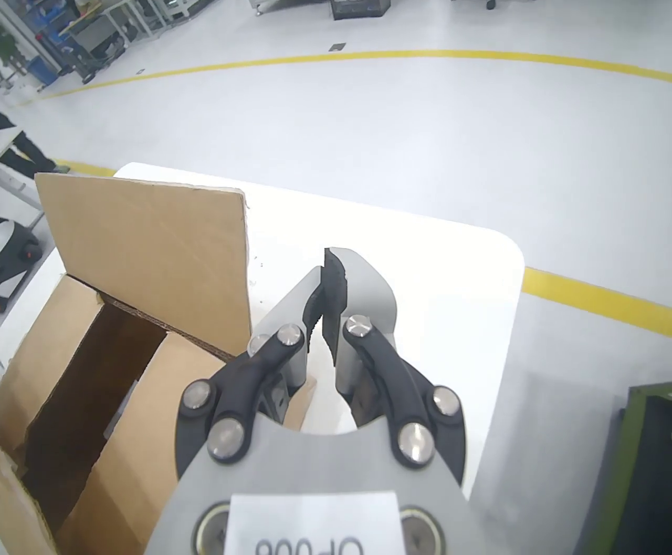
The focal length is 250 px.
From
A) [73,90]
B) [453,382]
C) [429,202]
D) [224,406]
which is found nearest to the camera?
[224,406]

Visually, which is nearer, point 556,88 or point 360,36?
point 556,88

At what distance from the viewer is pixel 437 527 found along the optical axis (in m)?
0.04

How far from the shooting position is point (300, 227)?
1.422ft

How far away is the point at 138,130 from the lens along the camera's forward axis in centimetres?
217.9

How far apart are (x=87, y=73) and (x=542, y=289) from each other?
5.85 m

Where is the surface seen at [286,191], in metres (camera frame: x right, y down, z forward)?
(-0.071, -0.149, 0.482)

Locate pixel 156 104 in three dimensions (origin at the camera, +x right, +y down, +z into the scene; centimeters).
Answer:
(-159.2, -157.7, 231.7)

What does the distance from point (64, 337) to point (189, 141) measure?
6.772ft

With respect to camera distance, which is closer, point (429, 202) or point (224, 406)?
point (224, 406)

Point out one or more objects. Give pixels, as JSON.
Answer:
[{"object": "box", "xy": [146, 246]}]

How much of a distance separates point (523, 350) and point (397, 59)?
6.362ft

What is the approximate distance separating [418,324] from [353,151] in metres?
1.28

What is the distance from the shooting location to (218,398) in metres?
0.07

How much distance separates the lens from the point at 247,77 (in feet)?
6.79

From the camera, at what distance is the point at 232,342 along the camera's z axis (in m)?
0.19

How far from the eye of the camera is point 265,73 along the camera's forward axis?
2016 millimetres

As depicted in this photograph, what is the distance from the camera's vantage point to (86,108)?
9.422ft
